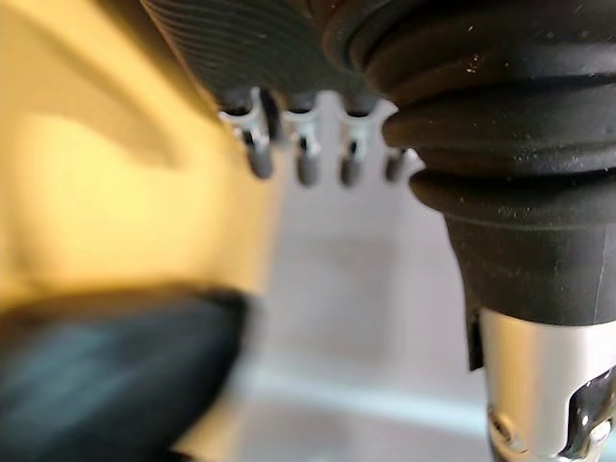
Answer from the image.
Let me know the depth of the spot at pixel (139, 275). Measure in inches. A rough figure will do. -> 7in
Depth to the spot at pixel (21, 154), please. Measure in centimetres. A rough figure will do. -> 12cm
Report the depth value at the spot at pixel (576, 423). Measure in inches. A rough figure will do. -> 2in
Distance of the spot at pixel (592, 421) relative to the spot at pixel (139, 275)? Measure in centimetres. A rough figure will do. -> 20cm
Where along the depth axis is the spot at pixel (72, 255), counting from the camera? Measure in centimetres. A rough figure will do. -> 14cm
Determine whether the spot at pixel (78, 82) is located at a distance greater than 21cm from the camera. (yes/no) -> no
